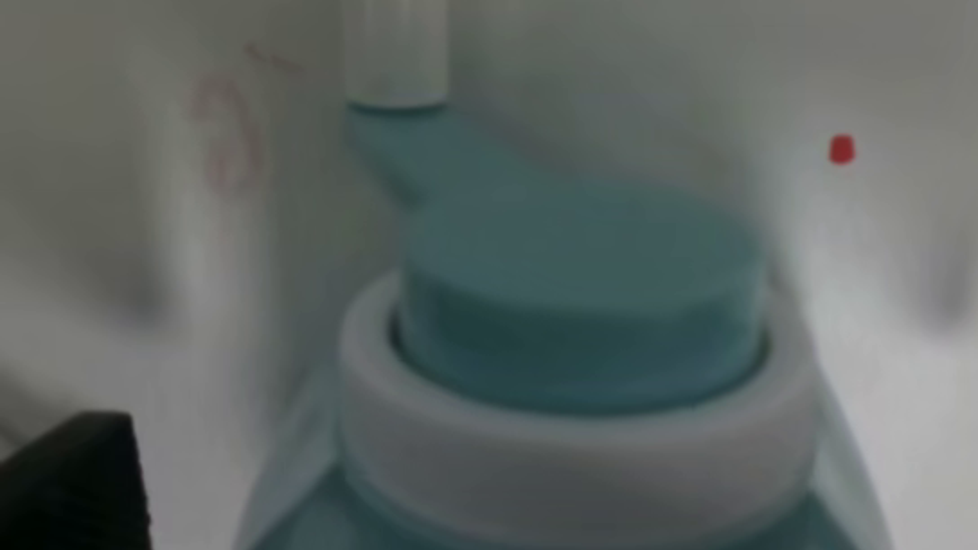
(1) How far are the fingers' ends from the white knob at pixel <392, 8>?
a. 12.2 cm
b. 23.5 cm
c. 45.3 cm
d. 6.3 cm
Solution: d
